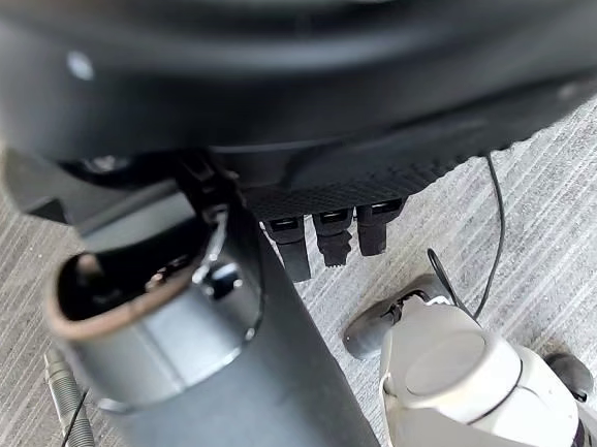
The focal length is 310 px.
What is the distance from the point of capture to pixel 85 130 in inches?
1.72

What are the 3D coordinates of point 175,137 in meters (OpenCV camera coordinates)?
(-0.019, -0.013, 0.048)

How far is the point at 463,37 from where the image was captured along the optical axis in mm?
46

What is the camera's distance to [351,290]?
559 millimetres

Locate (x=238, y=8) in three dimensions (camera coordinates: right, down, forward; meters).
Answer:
(-0.007, -0.025, 0.038)

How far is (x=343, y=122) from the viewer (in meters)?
0.06

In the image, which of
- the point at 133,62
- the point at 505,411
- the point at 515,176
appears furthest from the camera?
the point at 515,176

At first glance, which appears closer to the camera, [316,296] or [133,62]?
[133,62]

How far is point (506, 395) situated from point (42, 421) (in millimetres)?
960

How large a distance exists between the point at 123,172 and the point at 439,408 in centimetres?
20.6

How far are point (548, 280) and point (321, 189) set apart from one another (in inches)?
23.95

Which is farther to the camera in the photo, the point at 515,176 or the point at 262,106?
the point at 515,176

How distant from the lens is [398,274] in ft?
1.80

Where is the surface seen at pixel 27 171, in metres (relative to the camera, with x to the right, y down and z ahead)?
(-0.044, -0.008, 0.049)

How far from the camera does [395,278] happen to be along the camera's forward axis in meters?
0.55

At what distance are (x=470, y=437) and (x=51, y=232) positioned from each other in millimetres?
774

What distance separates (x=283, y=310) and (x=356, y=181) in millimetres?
40

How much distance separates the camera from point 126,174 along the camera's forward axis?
5.0cm

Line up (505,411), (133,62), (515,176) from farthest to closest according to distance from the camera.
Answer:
1. (515,176)
2. (505,411)
3. (133,62)

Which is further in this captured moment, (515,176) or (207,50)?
(515,176)

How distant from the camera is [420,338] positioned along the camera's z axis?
9.97 inches

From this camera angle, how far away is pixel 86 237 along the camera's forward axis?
0.164 feet

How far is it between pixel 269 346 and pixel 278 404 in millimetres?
12
